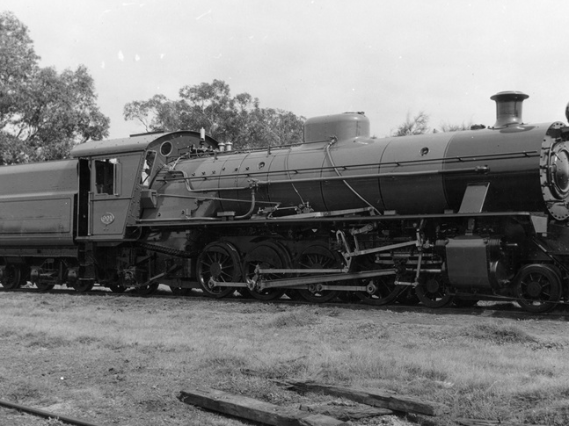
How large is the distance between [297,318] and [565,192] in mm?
5203

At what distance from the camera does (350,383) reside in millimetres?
6518

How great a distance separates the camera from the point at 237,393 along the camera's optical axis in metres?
6.27

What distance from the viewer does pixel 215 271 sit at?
49.2 ft

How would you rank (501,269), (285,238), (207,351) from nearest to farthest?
1. (207,351)
2. (501,269)
3. (285,238)

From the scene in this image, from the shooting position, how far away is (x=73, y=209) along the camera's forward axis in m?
16.7

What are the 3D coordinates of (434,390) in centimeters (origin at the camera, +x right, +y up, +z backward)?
(135, -160, -611)

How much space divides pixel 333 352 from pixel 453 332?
207 centimetres

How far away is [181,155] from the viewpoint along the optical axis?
16970 millimetres

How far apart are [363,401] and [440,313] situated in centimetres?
594

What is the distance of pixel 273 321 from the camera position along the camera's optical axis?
1063cm

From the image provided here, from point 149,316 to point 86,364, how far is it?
414 centimetres

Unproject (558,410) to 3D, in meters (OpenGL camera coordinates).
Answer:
(2.16, -1.56, -5.33)

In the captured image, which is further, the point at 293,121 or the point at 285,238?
the point at 293,121

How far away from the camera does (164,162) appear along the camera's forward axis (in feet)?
54.4

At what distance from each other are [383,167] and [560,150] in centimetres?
309

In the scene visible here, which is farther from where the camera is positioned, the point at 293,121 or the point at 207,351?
the point at 293,121

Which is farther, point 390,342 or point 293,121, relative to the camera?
point 293,121

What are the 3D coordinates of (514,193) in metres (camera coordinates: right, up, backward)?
(3.90, 0.33, -11.43)

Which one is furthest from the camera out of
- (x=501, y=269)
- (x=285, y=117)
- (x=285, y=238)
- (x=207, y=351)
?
(x=285, y=117)

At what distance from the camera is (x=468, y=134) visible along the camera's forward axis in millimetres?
12099

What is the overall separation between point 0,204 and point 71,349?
11.1m

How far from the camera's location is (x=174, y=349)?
8.47 metres
